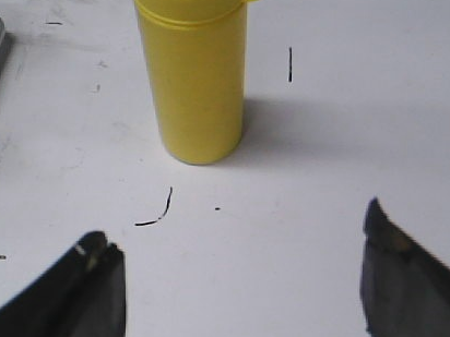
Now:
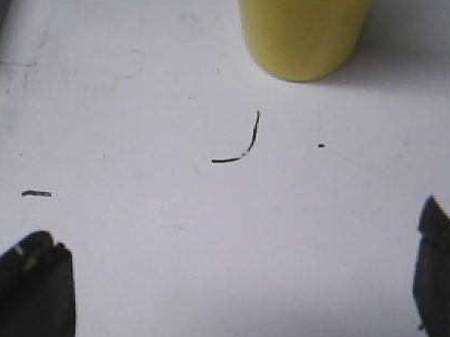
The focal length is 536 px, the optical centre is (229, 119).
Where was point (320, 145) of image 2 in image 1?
[216, 208]
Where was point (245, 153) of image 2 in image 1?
[160, 217]
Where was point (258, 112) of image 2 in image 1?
[171, 188]
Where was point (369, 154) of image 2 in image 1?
[252, 212]
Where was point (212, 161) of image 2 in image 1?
[135, 225]
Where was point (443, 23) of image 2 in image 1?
[300, 123]
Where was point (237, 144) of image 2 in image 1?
[155, 211]
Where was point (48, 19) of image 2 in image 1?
[10, 129]
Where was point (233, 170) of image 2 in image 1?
[151, 230]
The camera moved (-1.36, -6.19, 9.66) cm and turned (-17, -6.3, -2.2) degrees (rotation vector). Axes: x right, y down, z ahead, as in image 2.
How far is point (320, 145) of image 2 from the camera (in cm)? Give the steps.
Match in image 1: (216, 208)
Lens distortion: small
Without the rotation = (216, 208) rotated by (17, 6.3, 2.2) degrees = (275, 48)
Parallax in y = 48 - 145 = -97 px
Pixels from centre = 48 - 119 = -71 px
Depth = (focal length · move down - pixels from centre · move ahead) / parallax = (536 · (-6.19) - (-71) · 9.66) / (-97) = (-3317.84 - (-685.86)) / (-97) = -2631.98 / (-97) = 27.1 cm
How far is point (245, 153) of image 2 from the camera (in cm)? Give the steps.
Match in image 1: (160, 217)
Lens distortion: small
Without the rotation = (160, 217) rotated by (17, 6.3, 2.2) degrees = (219, 55)
Parallax in y = 55 - 153 = -98 px
Pixels from centre = 55 - 119 = -64 px
Depth = (focal length · move down - pixels from centre · move ahead) / parallax = (536 · (-6.19) - (-64) · 9.66) / (-98) = (-3317.84 - (-618.24)) / (-98) = -2699.6 / (-98) = 27.5 cm
